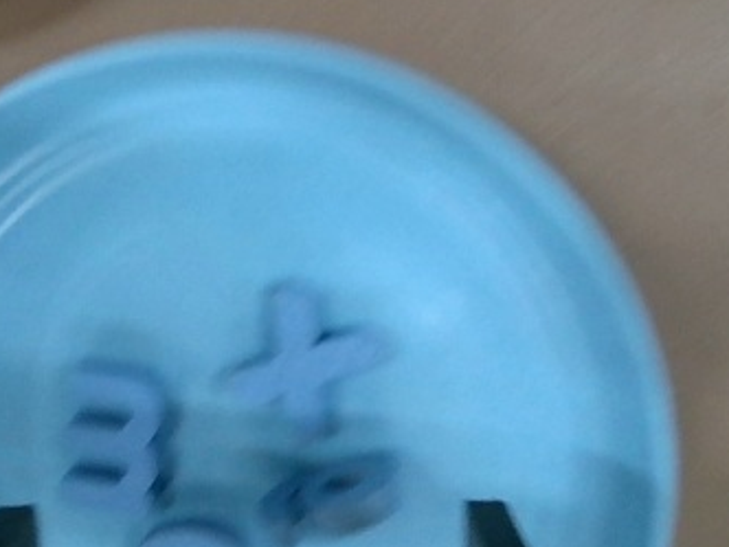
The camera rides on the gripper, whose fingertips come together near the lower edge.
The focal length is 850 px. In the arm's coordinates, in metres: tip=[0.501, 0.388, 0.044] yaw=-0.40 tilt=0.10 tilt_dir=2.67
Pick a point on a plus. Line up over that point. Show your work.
Plus: at (299, 354)
Where the gripper would land: (280, 441)
Error right in the picture ≈ 0.005 m
Error up in the picture ≈ 0.022 m
Picture right, in the arm's axes = (cos(yaw), sin(yaw)) = (cos(-0.40), sin(-0.40)) = (0.921, -0.389)
Picture up, in the arm's axes = (-sin(yaw), cos(yaw)) = (0.389, 0.921)
Move = error right × picture right + error up × picture up = 0.005 × (0.921, -0.389) + 0.022 × (0.389, 0.921) = (0.013, 0.018) m
Target = tip + move = (0.501, 0.388) + (0.013, 0.018) = (0.514, 0.406) m
Distance to move = √(0.013² + 0.018²) = 0.022 m
Lined up already (within 0.02 m)? 0.022 ≥ 0.02, so no
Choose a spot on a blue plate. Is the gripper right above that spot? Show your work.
Blue plate: at (569, 253)
Where the gripper would land: (280, 441)
Error right in the picture ≈ 0.066 m
Error up in the picture ≈ 0.046 m
Picture right, in the arm's axes = (cos(yaw), sin(yaw)) = (cos(-0.40), sin(-0.40)) = (0.921, -0.389)
Picture up, in the arm's axes = (-sin(yaw), cos(yaw)) = (0.389, 0.921)
Move = error right × picture right + error up × picture up = 0.066 × (0.921, -0.389) + 0.046 × (0.389, 0.921) = (0.079, 0.017) m
Target = tip + move = (0.501, 0.388) + (0.079, 0.017) = (0.580, 0.405) m
Distance to move = √(0.079² + 0.017²) = 0.081 m
Lined up (within 0.02 m)? 0.081 ≥ 0.02, so no
